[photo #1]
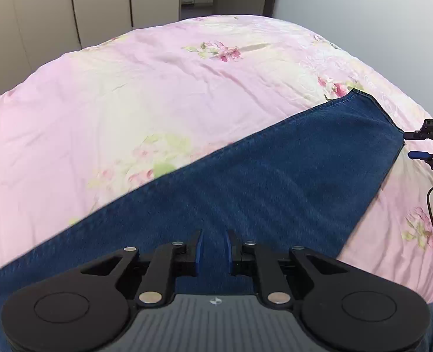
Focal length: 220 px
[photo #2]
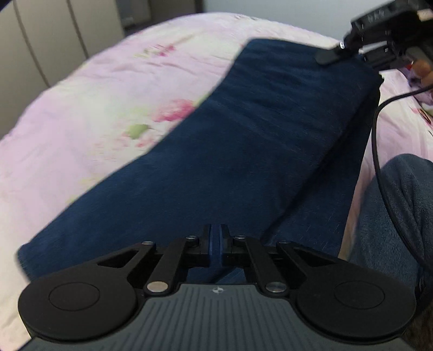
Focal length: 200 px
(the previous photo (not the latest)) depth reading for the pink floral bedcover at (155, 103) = 14 inches.
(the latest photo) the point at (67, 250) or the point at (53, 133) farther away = The point at (53, 133).
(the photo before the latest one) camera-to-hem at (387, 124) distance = 15 inches.
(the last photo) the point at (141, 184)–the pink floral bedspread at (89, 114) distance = 12 inches.
